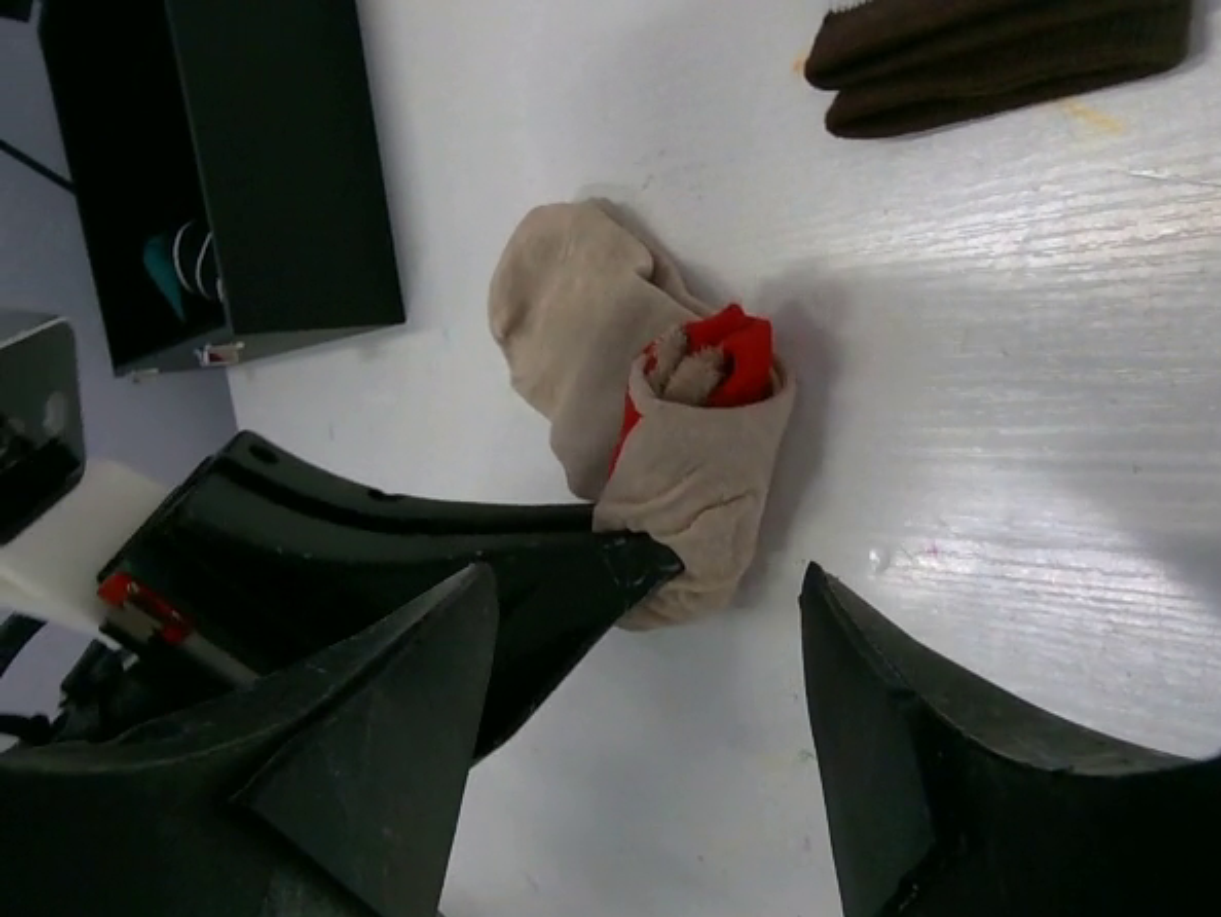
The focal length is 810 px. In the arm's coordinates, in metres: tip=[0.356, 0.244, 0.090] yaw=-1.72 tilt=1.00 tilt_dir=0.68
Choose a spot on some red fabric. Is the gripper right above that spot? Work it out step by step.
Red fabric: pixel (736, 334)
Where the gripper would land: (895, 509)
Error right in the image ≈ -0.034 m
Error up in the image ≈ 0.041 m
Image right, in the arm's axes = (cos(yaw), sin(yaw)) = (cos(-1.72), sin(-1.72)) = (-0.149, -0.989)
Image up, in the arm's axes = (-sin(yaw), cos(yaw)) = (0.989, -0.149)
Move = error right × image right + error up × image up = -0.034 × (-0.149, -0.989) + 0.041 × (0.989, -0.149) = (0.046, 0.028) m
Target = tip + move = (0.356, 0.244) + (0.046, 0.028) = (0.402, 0.272) m
Distance to move = √(0.046² + 0.028²) = 0.054 m
Lined up (within 0.02 m)? 0.054 ≥ 0.02, so no
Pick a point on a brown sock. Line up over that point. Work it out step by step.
Brown sock: pixel (915, 66)
Where the gripper would land: (895, 509)
Error right in the image ≈ 0.005 m
Error up in the image ≈ 0.097 m
Image right, in the arm's axes = (cos(yaw), sin(yaw)) = (cos(-1.72), sin(-1.72)) = (-0.149, -0.989)
Image up, in the arm's axes = (-sin(yaw), cos(yaw)) = (0.989, -0.149)
Move = error right × image right + error up × image up = 0.005 × (-0.149, -0.989) + 0.097 × (0.989, -0.149) = (0.095, -0.019) m
Target = tip + move = (0.356, 0.244) + (0.095, -0.019) = (0.451, 0.225) m
Distance to move = √(0.095² + (-0.019)²) = 0.097 m
Lined up before the move (within 0.02 m)? 0.097 ≥ 0.02, so no
